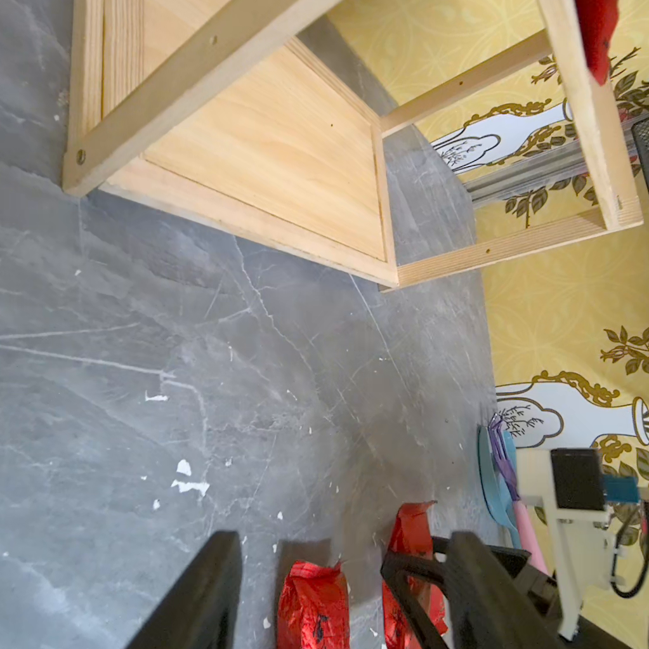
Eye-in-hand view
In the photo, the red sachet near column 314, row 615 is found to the left of the gripper.
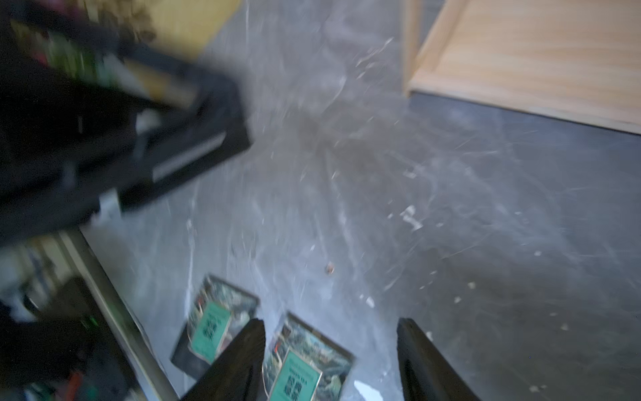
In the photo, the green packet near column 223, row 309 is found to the left of the gripper.
